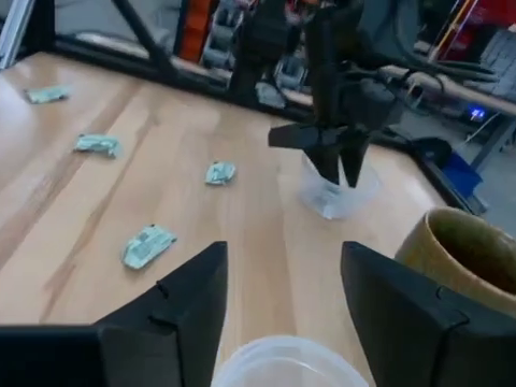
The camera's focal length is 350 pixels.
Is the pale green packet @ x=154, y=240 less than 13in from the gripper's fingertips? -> Yes
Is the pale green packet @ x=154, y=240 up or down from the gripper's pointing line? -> Down
